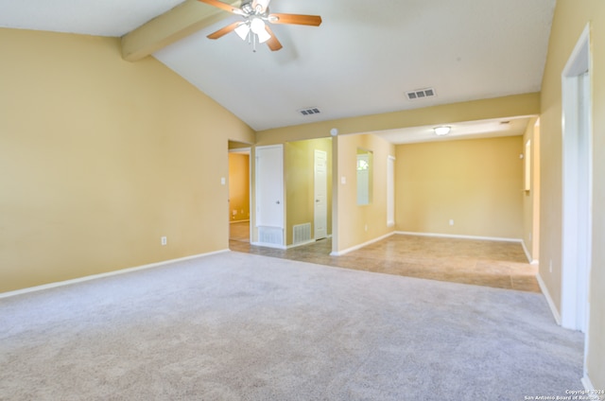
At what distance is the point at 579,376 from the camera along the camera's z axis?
188 cm

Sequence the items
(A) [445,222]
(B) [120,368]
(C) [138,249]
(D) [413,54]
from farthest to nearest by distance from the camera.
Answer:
(A) [445,222] → (C) [138,249] → (D) [413,54] → (B) [120,368]

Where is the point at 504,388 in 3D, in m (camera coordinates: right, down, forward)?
(1.16, 1.08, 1.78)

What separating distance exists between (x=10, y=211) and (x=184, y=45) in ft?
9.43

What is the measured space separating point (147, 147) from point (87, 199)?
3.66 feet

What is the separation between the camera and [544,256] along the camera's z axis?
361 centimetres

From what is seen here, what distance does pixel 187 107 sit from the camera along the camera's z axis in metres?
5.18

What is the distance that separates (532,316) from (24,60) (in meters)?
5.89

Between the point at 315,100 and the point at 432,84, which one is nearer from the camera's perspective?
the point at 432,84

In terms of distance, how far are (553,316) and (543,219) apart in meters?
1.24

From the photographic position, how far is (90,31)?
153 inches

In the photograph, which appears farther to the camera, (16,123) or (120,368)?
(16,123)

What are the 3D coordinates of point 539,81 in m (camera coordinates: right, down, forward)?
(2.83, -1.42, 3.71)

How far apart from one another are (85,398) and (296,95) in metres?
4.34

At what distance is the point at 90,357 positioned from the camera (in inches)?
84.2

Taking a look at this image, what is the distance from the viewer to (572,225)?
2.48m

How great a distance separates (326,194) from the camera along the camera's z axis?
25.0 ft

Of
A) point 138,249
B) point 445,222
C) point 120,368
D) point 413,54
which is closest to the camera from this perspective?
point 120,368

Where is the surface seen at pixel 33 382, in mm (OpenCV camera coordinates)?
(-1606, 1087, 1852)

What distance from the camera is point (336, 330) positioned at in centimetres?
254

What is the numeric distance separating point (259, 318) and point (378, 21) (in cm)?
317

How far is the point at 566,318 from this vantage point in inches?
101

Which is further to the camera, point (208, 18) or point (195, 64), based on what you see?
point (195, 64)
